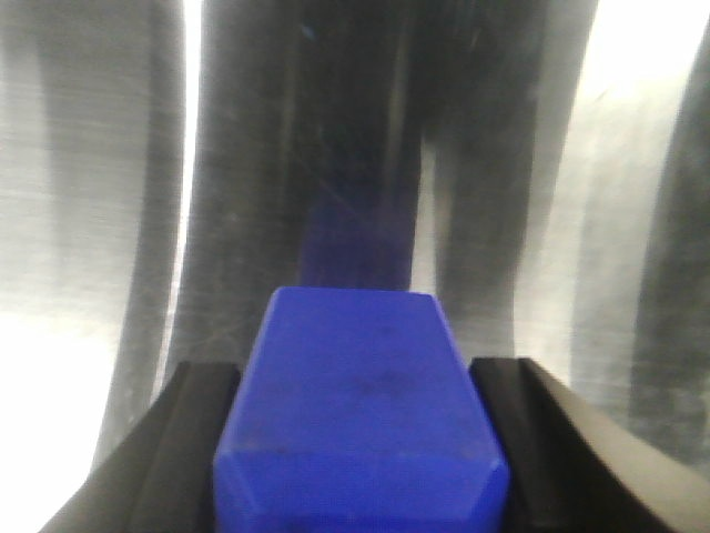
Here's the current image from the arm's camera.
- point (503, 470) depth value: 7 centimeters
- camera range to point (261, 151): 17 centimeters
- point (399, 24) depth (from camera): 16 centimeters
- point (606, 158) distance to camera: 17 centimeters
